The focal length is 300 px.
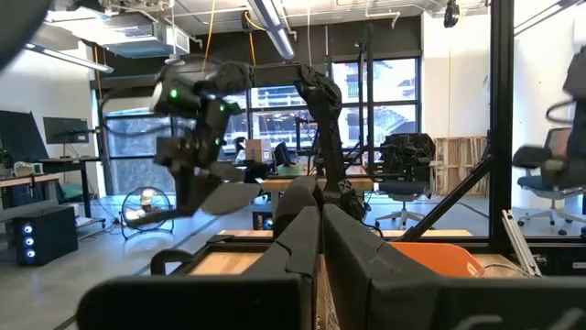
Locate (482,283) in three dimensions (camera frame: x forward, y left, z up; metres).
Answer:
(0.035, -0.023, -0.014)

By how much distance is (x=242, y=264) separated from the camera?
2.319 feet

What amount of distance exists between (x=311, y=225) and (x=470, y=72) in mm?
5025

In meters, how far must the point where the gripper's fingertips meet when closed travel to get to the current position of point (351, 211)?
0.64

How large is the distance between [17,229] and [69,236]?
1.394 feet

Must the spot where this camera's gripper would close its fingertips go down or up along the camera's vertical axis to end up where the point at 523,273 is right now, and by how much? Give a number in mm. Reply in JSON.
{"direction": "down", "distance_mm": 198}

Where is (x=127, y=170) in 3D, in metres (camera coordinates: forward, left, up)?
(5.079, 2.880, -0.052)

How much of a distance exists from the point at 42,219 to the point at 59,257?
0.43 meters

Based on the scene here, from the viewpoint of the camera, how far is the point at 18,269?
2.76 m

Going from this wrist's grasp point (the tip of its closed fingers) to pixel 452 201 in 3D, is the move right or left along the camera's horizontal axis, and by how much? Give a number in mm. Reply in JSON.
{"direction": "right", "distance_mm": 367}

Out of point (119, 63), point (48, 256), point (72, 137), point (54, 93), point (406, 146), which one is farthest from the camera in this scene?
point (119, 63)

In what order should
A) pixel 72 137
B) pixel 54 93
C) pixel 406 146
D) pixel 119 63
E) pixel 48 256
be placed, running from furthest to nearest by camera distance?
pixel 119 63 > pixel 54 93 > pixel 72 137 > pixel 48 256 > pixel 406 146

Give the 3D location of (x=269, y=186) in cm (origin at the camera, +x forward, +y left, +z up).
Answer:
(204.9, 17.4, -12.8)

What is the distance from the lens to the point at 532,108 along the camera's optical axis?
11.760 ft

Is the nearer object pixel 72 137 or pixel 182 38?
pixel 72 137

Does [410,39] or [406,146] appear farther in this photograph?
[410,39]

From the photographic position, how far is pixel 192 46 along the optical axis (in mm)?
4906

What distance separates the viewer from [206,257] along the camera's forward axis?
2.486 feet

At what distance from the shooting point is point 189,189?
49.6cm

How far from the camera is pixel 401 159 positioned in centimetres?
251.8

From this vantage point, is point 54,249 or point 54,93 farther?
point 54,93

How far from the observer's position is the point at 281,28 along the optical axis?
10.984ft

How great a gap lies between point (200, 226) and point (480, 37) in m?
4.66

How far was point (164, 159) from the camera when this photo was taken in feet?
1.63

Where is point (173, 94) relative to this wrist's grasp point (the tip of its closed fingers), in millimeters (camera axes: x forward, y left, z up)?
(364, 205, 136)

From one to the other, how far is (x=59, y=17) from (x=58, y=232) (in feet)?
9.01

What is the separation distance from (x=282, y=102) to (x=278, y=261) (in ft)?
15.65
